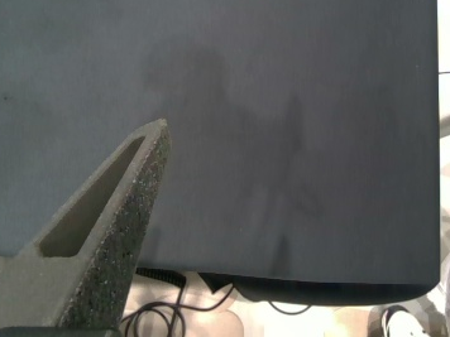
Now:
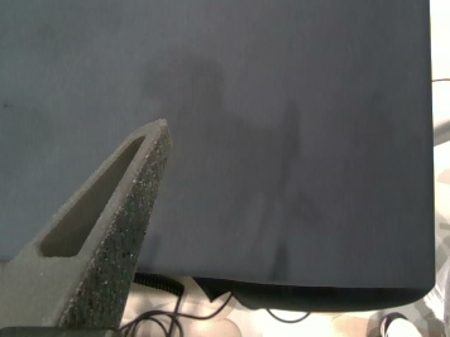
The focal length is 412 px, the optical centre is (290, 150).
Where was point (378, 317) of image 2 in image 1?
[379, 310]
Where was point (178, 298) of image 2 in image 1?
[180, 289]
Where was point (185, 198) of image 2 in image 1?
[188, 193]
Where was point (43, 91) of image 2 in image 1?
[44, 83]
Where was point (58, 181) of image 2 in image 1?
[60, 175]
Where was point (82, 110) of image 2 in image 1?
[84, 103]
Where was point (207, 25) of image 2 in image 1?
[211, 17]
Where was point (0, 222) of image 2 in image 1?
[1, 217]
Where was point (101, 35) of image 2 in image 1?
[103, 27]
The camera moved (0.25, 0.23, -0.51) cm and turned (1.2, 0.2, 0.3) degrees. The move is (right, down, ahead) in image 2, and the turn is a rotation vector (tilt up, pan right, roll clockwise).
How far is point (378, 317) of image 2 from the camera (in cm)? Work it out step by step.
In image 1: (379, 310)
Lens distortion: small
With the camera's turn undone = (379, 310) rotated by (-1.2, -0.2, -0.3) degrees = (379, 319)
Shift in y = 319 - 317 = 2 px, too small to triangulate
Depth by eye ≈ 110.3 cm
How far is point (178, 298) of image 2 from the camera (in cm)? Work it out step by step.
In image 1: (180, 289)
Lens distortion: small
With the camera's turn undone = (180, 289) rotated by (-1.2, -0.2, -0.3) degrees = (178, 299)
Shift in y = 299 - 298 = 1 px, too small to triangulate
Depth by eye ≈ 96.8 cm
